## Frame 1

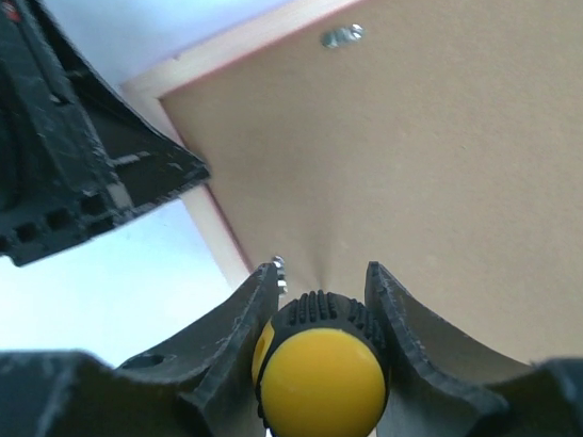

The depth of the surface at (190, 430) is 2.2 inches.
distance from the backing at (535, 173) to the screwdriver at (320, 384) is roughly 9.5 inches
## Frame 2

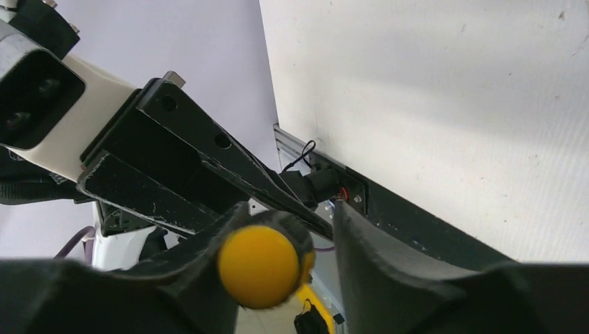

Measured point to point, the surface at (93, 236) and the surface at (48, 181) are 5.3 inches apart.
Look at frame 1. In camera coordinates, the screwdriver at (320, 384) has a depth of 3.5 inches.
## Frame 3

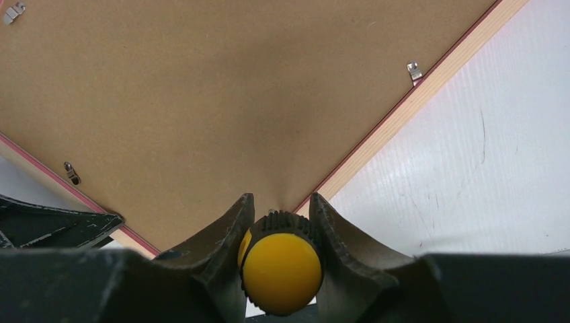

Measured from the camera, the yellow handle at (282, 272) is 3.4 inches away.
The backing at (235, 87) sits 9.8 inches from the camera.
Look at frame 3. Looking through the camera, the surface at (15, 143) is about 11.0 inches away.
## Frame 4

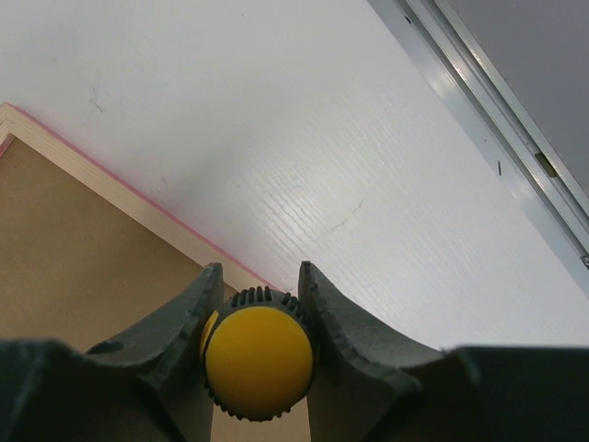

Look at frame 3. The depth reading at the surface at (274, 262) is 3.5 inches.
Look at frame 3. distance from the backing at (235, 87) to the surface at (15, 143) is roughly 8.9 inches
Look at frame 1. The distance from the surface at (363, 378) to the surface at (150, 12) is 9.5 inches.
